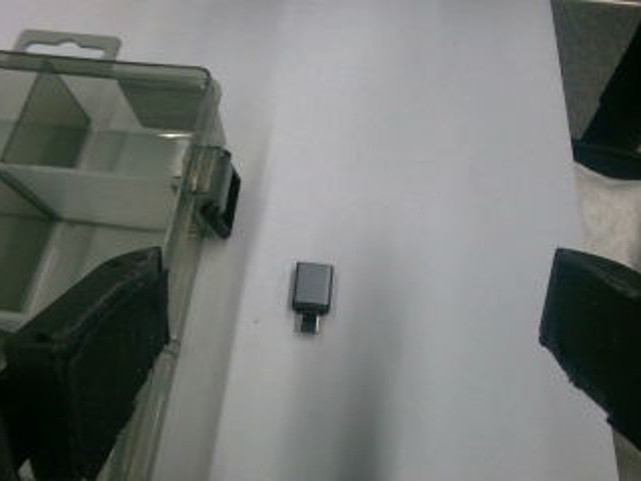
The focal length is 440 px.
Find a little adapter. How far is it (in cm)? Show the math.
Location: (315, 275)
Endpoints: (308, 333), (315, 263)
Apparent span = √((315 − 308)² + (333 − 263)²) = 70 px
True span ≈ 2.7 cm
Depth = focal length × true span / apparent span = 440 × 2.7 / 70 = 17.0 cm
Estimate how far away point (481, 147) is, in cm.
19.9
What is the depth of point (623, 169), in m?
0.403
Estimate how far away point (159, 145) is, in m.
0.196
